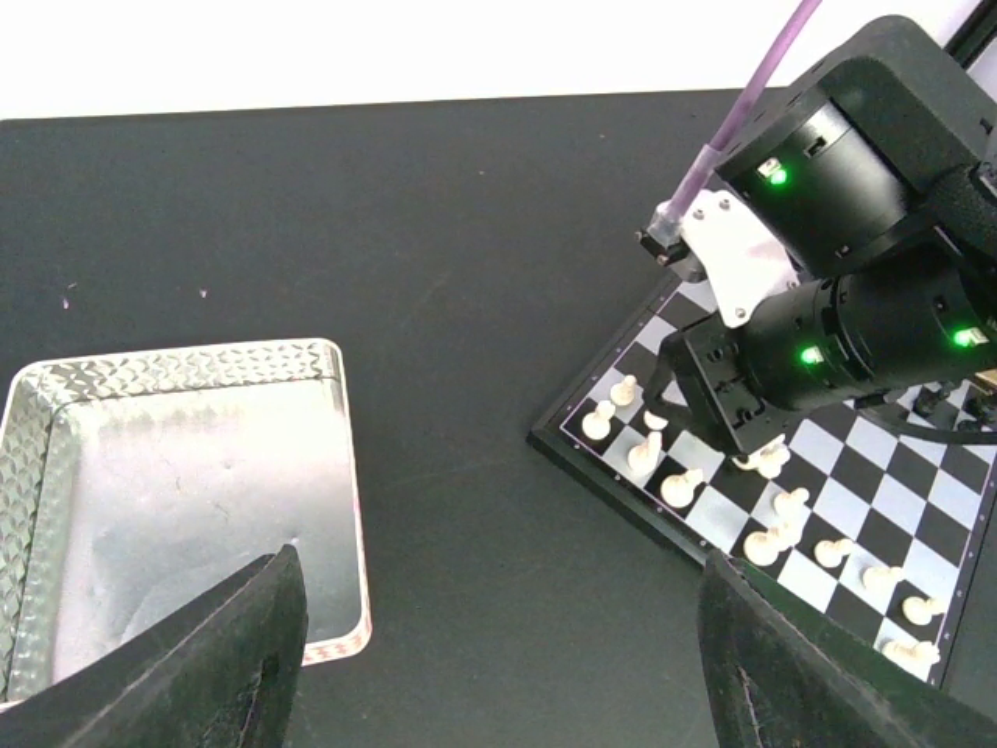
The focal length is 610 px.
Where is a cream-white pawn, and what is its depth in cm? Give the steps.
Pixel: (597, 424)
Endpoints: (586, 435), (615, 406)
Size in pixels = sqrt((615 - 586)^2 + (435 - 406)^2) = 41 px
Actual size: about 2.8 cm
Depth = focal length * actual size / size in pixels = 610 * 2.8 / 41 = 41.7 cm
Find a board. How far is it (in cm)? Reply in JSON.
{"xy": [912, 499], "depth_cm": 40.6}
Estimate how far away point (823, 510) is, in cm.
39.0
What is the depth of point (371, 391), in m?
0.403
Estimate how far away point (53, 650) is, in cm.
30.1
